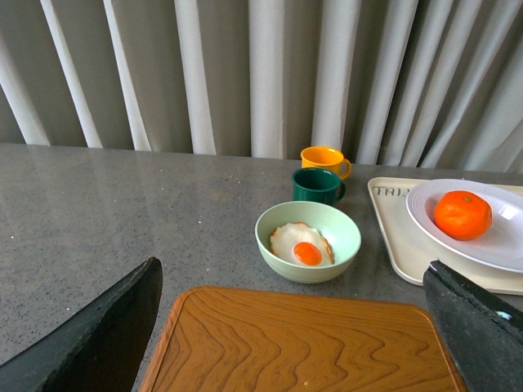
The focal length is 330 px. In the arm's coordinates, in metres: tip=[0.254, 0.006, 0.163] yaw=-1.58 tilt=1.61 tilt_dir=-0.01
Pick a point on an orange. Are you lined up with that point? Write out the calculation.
Orange: at (462, 214)
Spot straight below the gripper: below the image
Gap right in the image ≈ 0.279 m
Gap up in the image ≈ 0.313 m
Image right, in the arm's axes = (cos(yaw), sin(yaw)) = (cos(-1.58), sin(-1.58)) = (-0.009, -1.000)
Image up, in the arm's axes = (-sin(yaw), cos(yaw)) = (1.000, -0.009)
Move = gap right × image right + gap up × image up = 0.279 × (-0.009, -1.000) + 0.313 × (1.000, -0.009) = (0.310, -0.282) m
Goal = tip + move = (0.254, 0.006) + (0.310, -0.282) = (0.564, -0.276) m
Length of the move = √(0.310² + (-0.282)²) = 0.419 m
Lined up (within 0.02 m)? 0.419 ≥ 0.02, so no
